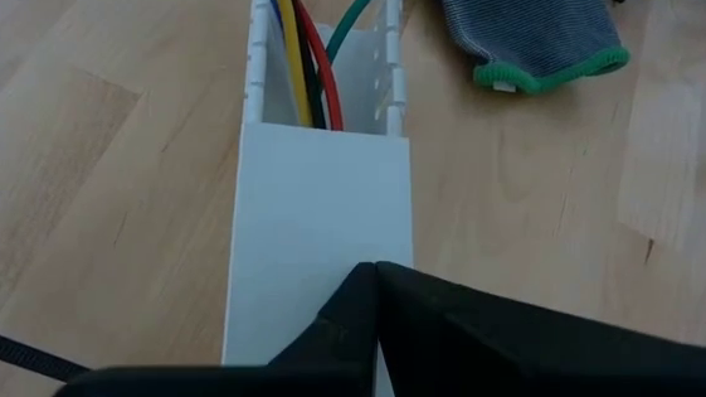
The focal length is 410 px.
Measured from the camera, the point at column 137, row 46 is 5.5 inches away.
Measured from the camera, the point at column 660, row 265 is 6.6 inches away.
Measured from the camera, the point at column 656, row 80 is 7.8 inches away.
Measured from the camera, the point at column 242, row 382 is 1.2 inches away.
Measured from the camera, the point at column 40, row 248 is 4.6 inches away.
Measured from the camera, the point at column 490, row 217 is 6.2 inches away.
